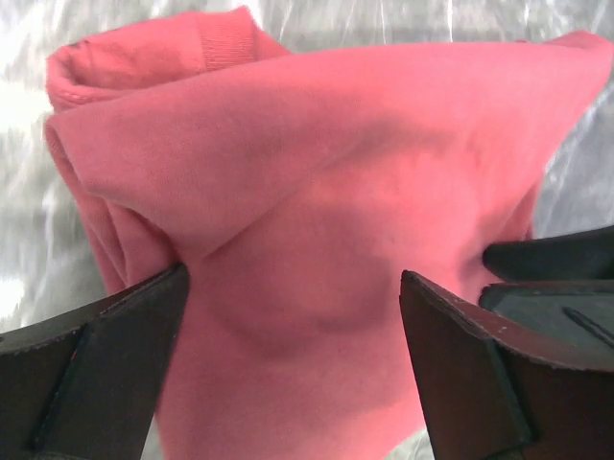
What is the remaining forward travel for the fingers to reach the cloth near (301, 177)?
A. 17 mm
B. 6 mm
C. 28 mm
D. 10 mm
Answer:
C
